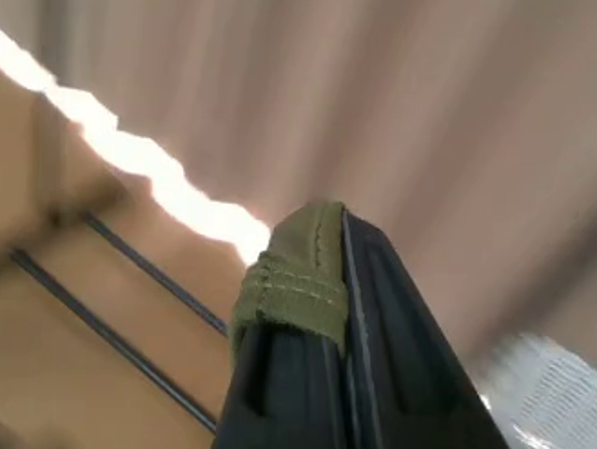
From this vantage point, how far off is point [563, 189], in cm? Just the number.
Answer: 84.1
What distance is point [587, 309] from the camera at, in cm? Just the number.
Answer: 93.7
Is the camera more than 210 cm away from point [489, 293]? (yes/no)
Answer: no
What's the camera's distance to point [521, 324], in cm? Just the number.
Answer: 100.5
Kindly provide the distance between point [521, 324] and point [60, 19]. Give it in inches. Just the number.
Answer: 40.1
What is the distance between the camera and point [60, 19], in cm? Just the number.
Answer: 112.8
